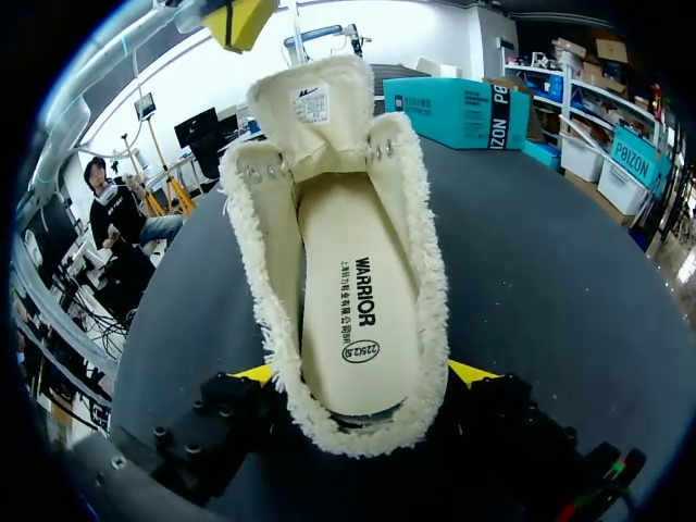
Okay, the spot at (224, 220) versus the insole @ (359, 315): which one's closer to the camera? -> insole @ (359, 315)
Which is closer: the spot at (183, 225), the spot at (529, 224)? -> spot at (529, 224)
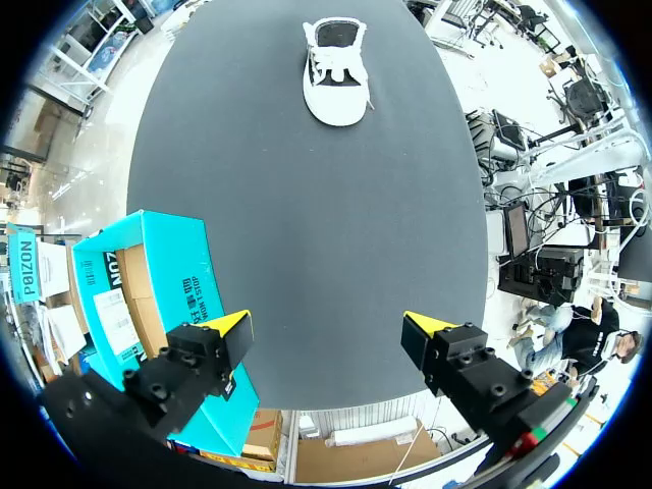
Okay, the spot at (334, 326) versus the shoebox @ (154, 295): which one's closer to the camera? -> shoebox @ (154, 295)
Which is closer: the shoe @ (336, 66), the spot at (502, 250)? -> shoe @ (336, 66)
